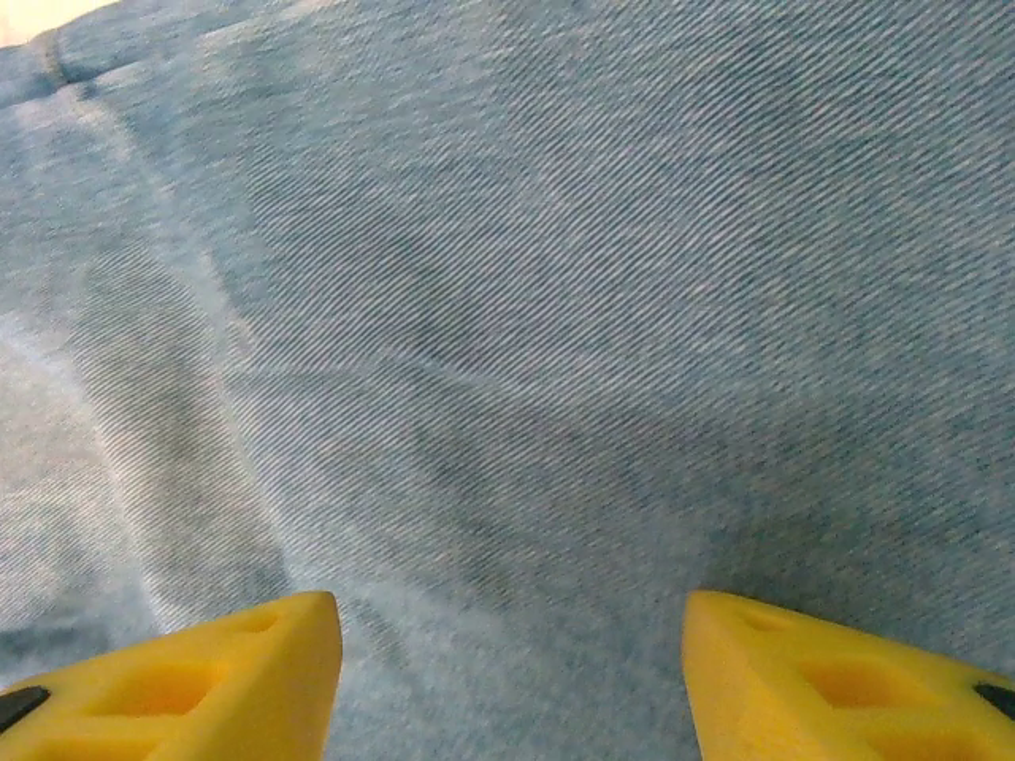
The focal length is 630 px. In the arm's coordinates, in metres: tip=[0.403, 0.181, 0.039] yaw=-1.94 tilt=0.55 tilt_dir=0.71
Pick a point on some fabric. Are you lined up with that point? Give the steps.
Fabric: at (524, 347)
Going straight down, the gripper lands at: (579, 550)
Error right in the picture ≈ -0.011 m
Error up in the picture ≈ 0.037 m
Picture right, in the arm's axes = (cos(yaw), sin(yaw)) = (cos(-1.94), sin(-1.94)) = (-0.361, -0.933)
Picture up, in the arm's axes = (-sin(yaw), cos(yaw)) = (0.933, -0.361)
Move = error right × picture right + error up × picture up = -0.011 × (-0.361, -0.933) + 0.037 × (0.933, -0.361) = (0.038, -0.003) m
Target = tip + move = (0.403, 0.181) + (0.038, -0.003) = (0.441, 0.178) m
Length of the move = √(0.038² + (-0.003)²) = 0.038 m
Lined up (within 0.02 m)? 0.038 ≥ 0.02, so no
